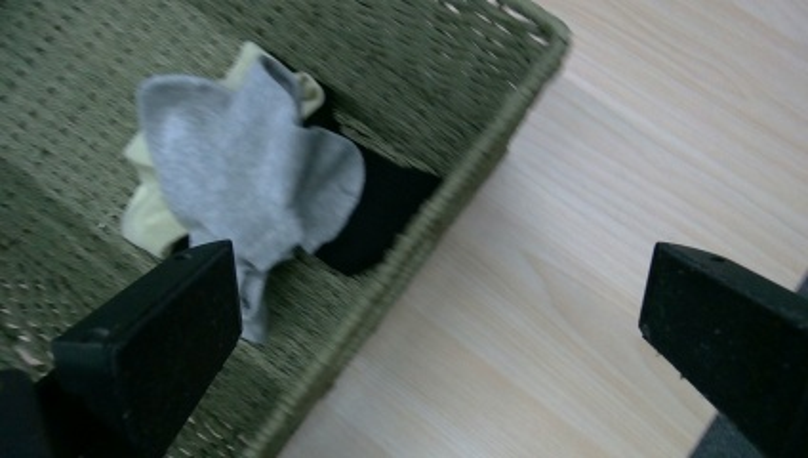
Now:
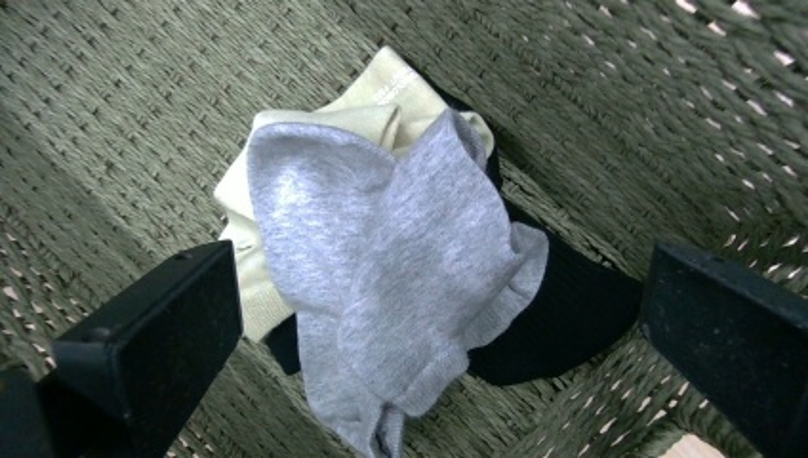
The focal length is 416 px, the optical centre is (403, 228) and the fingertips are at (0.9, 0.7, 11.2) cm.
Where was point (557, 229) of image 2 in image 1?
[386, 158]
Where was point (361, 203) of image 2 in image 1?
[224, 135]
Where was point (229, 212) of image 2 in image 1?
[138, 169]
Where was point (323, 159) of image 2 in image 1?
[195, 107]
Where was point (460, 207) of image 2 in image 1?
[270, 112]
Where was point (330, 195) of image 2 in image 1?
[202, 131]
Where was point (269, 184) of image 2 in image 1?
[158, 128]
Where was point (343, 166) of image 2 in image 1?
[208, 109]
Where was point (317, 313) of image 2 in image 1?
[203, 228]
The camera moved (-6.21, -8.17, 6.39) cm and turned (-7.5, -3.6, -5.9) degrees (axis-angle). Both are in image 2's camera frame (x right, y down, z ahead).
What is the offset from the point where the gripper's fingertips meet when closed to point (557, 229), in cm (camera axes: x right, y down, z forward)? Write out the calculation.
In image 1: (386, 158)
Lens distortion: small
Corrected for the turn = (386, 158) rotated by (7.5, 3.6, 5.9) degrees = (422, 100)
Parallax in x = 422 − 557 = -135 px
Pixels from centre = 422 − 403 = 19 px
Depth = (focal length × move right − pixels from centre × move ahead) ÷ parallax = (416 × (-6.21) − 19 × 6.39) ÷ (-135) = (-2583.36 − 121.41) ÷ (-135) = -2704.77 ÷ (-135) = 20.0 cm
Right of the camera = (x − centre x) × depth ÷ focal length = (557 − 403) × 20.0 ÷ 416 = 7.4 cm
Down from the camera = (y − centre y) × depth ÷ focal length = (229 − 228) × 20.0 ÷ 416 = 0.0 cm
From the fingertips = (right, down, depth) − fingertips = (7.4, 0.0, 20.0) − (0.9, 0.7, 11.2) = (6.5, -0.7, 8.8) cm
If I closed now, would that point be between the fingertips? no
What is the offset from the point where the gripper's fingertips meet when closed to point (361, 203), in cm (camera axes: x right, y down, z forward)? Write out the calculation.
In image 1: (224, 135)
Lens distortion: small
Corrected for the turn = (224, 135) rotated by (7.5, 3.6, 5.9) degrees = (261, 62)
Parallax in y = 62 − 203 = -141 px
Pixels from centre = 62 − 228 = -166 px
Depth = (focal length × move down − pixels from centre × move ahead) ÷ parallax = (416 × (-8.17) − (-166) × 6.39) ÷ (-141) = (-3398.72 − (-1060.74)) ÷ (-141) = -2337.98 ÷ (-141) = 16.6 cm
Right of the camera = (x − centre x) × depth ÷ focal length = (361 − 403) × 16.6 ÷ 416 = -1.7 cm
Down from the camera = (y − centre y) × depth ÷ focal length = (203 − 228) × 16.6 ÷ 416 = -1.0 cm
From the fingertips = (right, down, depth) − fingertips = (-1.7, -1.0, 16.6) − (0.9, 0.7, 11.2) = (-2.6, -1.7, 5.4) cm
If I closed now, would that point be between the fingertips? no
